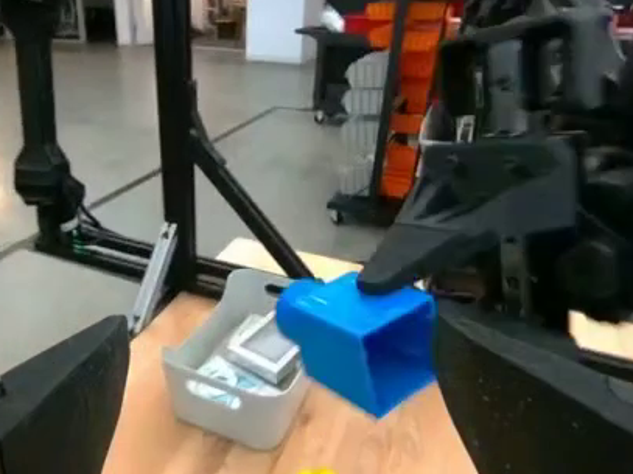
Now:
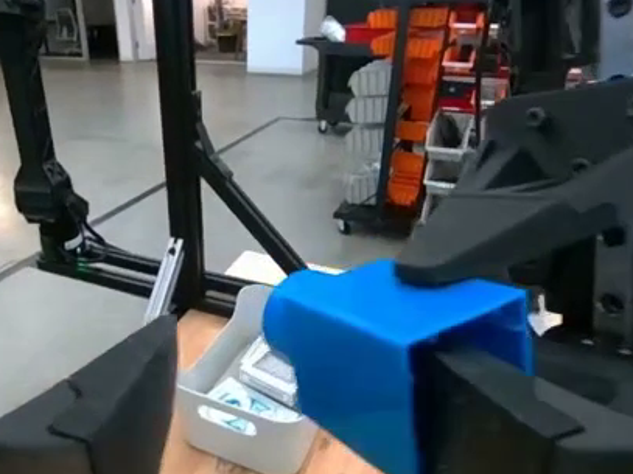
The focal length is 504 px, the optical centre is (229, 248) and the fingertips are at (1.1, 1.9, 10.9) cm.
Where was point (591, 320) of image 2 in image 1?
[502, 293]
